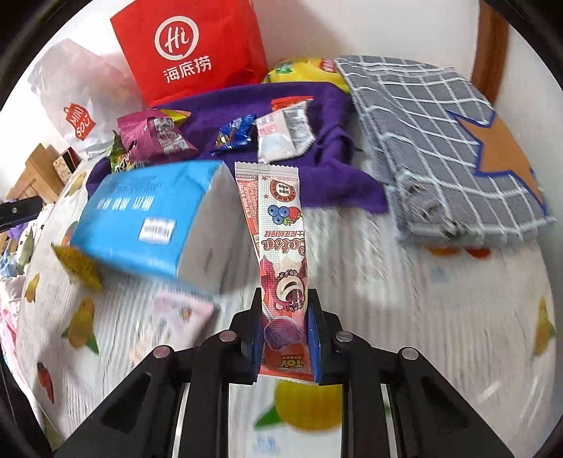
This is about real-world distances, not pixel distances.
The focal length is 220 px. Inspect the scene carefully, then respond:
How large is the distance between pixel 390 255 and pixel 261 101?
0.904 ft

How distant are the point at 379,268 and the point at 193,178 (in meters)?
0.143

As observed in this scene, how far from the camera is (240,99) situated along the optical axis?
278 millimetres

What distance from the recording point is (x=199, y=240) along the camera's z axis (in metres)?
0.120

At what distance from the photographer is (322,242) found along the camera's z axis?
161mm

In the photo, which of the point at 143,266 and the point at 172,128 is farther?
the point at 172,128

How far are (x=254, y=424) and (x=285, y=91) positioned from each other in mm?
368

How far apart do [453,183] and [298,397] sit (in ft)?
0.662

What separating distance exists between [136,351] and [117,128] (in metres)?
0.274

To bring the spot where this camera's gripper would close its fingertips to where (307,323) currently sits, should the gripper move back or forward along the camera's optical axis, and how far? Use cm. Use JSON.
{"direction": "back", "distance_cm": 2.8}

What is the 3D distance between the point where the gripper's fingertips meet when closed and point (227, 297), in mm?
47

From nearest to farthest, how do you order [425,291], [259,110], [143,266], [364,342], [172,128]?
[364,342]
[143,266]
[425,291]
[172,128]
[259,110]

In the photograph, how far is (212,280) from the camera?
139mm

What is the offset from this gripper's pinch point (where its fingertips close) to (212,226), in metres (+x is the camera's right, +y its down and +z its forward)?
(-0.048, -0.045, 0.004)

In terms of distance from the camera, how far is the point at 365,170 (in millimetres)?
196

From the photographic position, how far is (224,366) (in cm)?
6.5

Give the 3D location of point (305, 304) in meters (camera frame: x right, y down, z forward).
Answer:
(0.010, 0.032, 0.105)

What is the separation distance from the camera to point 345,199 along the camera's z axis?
0.167 meters

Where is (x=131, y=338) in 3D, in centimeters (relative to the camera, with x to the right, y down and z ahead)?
(-13.0, 8.3, 13.4)

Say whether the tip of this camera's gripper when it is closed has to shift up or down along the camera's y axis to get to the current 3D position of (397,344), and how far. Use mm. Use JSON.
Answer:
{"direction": "down", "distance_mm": 32}

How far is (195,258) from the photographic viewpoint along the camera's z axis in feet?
0.384

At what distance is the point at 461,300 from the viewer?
121 millimetres

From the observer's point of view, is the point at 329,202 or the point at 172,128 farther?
the point at 172,128

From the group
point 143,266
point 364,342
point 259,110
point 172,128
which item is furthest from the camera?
point 259,110

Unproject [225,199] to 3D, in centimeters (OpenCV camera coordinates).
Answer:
(-4.2, -2.8, 14.6)

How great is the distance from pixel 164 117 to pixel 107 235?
0.547 feet

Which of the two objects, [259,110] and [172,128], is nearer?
[172,128]
